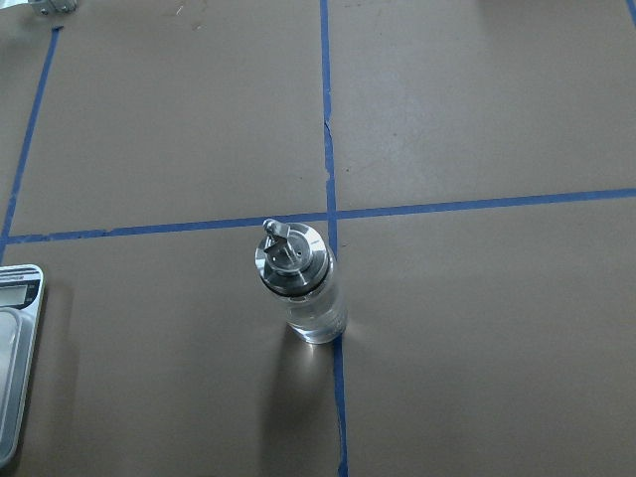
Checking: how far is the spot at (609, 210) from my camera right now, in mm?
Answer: 488 mm
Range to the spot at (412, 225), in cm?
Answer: 50.3 cm
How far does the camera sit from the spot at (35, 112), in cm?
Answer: 62.1 cm
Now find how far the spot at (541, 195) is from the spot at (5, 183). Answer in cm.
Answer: 64.5 cm
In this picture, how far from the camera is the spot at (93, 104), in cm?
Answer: 61.6 cm
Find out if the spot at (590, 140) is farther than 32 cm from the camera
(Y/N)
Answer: Y
